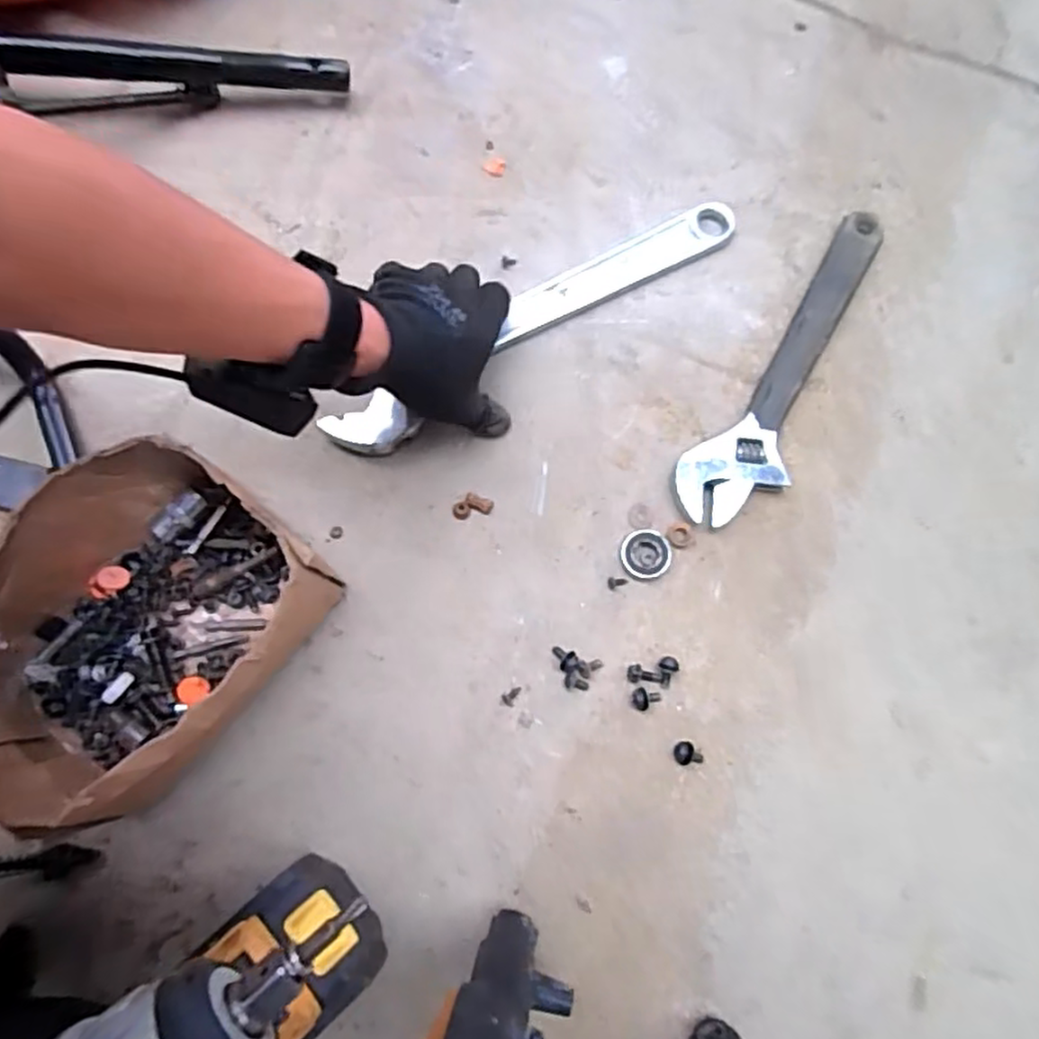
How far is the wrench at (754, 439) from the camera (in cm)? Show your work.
Opposite edges: (882, 227), (684, 518)
True span across the line of sight ≈ 26.5 cm
Apparent span = √((882 − 684)² + (518 − 227)²) = 352 px
Focal length ≈ 710 px
Depth = focal length × true span / apparent span = 710 × 26.5 / 352 = 53.5 cm
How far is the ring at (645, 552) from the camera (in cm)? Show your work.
Opposite edges: (618, 555), (673, 555)
True span across the line of sight ≈ 3.9 cm
Apparent span = 673 − 618 = 55 px
Depth = focal length × true span / apparent span = 710 × 3.9 / 55 = 50.3 cm
